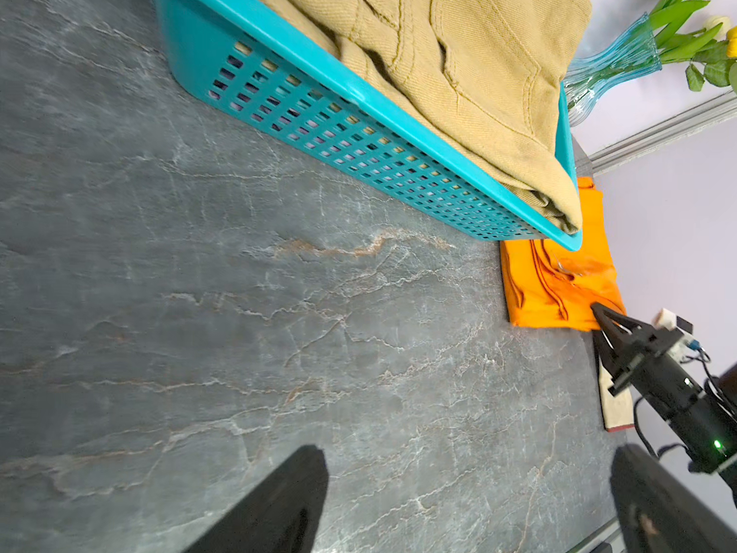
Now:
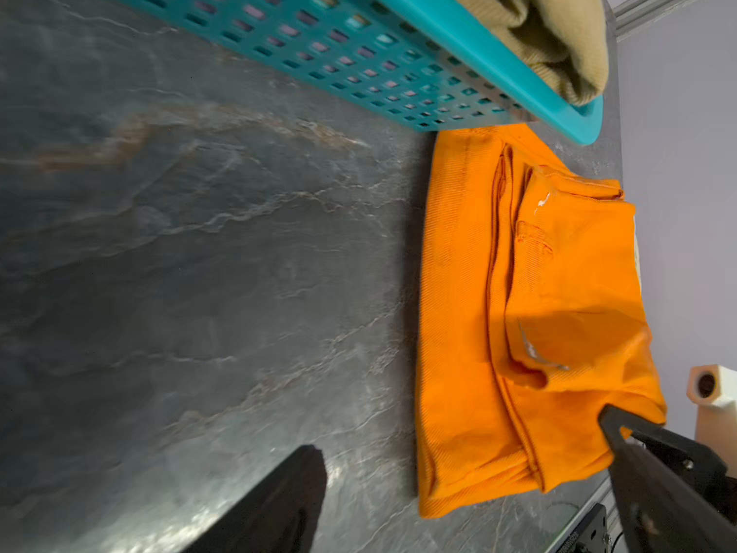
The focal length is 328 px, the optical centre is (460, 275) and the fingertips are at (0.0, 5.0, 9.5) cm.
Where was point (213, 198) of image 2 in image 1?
[399, 271]
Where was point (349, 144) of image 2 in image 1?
[448, 247]
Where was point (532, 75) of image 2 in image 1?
[547, 221]
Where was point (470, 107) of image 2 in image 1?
[515, 231]
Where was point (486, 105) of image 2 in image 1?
[524, 231]
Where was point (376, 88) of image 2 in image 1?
[470, 222]
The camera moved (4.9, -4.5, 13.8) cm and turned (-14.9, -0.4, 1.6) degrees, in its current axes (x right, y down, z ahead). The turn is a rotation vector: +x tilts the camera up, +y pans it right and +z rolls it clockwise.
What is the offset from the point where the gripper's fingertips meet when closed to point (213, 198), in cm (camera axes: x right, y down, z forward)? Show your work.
Same point in image 1: (399, 271)
Lens distortion: small
With the camera's turn undone = (399, 271) rotated by (14.9, 0.4, -1.6) degrees = (398, 185)
Shift in x = 398 - 213 = 185 px
Pixels from centre = 398 - 460 = -62 px
Depth = (focal length × move right - pixels from centre × move ahead) / shift = (328 × 4.9 - (-62) × 13.8) / 185 = (1607.2 - (-855.6)) / 185 = 2462.8 / 185 = 13.3 cm
Right of the camera = (x - centre x) × depth / focal length = (213 - 460) × 13.3 / 328 = -10.0 cm
Down from the camera = (y - centre y) × depth / focal length = (198 - 275) × 13.3 / 328 = -3.1 cm
From the fingertips = (right, down, depth) - fingertips = (-10.0, -3.1, 13.3) - (0.0, 5.0, 9.5) = (-10.0, -8.1, 3.8) cm
Between the fingers? no
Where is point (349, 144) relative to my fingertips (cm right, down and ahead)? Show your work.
Same point in image 1: (448, 247)
Lens distortion: small
With the camera's turn undone = (448, 247) rotated by (14.9, 0.4, -1.6) degrees = (448, 157)
Shift in x = 448 - 349 = 99 px
Pixels from centre = 448 - 460 = -12 px
Depth = (focal length × move right - pixels from centre × move ahead) / shift = (328 × 4.9 - (-12) × 13.8) / 99 = (1607.2 - (-165.6)) / 99 = 1772.8 / 99 = 17.9 cm
Right of the camera ≈ -6.1 cm
Down from the camera ≈ -6.7 cm
From the fingertips = (right, down, depth) - fingertips = (-6.1, -6.7, 17.9) - (0.0, 5.0, 9.5) = (-6.1, -11.7, 8.4) cm
Between the fingers? no
